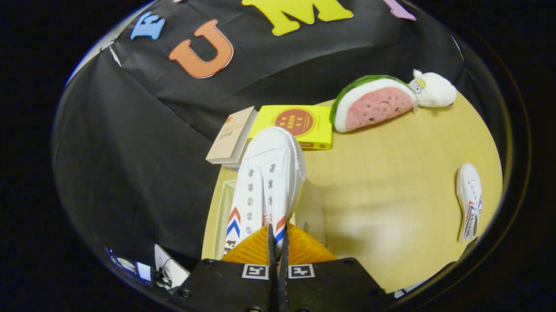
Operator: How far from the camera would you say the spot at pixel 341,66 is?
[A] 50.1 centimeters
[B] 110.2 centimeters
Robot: A
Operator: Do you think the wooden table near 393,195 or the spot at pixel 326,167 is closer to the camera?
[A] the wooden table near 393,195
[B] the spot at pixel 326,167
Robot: A
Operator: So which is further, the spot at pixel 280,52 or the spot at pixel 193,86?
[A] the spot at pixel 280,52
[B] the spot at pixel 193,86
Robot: B
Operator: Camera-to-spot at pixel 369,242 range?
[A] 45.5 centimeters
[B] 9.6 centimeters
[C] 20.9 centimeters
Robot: C
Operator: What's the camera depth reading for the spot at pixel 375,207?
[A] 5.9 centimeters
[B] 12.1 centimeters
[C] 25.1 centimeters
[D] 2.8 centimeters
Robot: C
